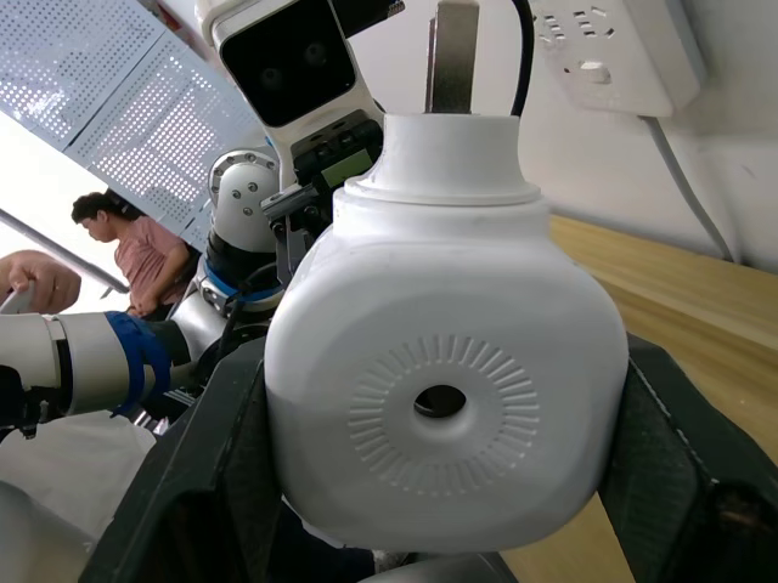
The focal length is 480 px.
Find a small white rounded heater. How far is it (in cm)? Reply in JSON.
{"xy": [446, 358], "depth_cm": 7.2}
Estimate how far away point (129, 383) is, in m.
0.316
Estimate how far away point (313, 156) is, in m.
0.190
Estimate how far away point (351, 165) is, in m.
0.192
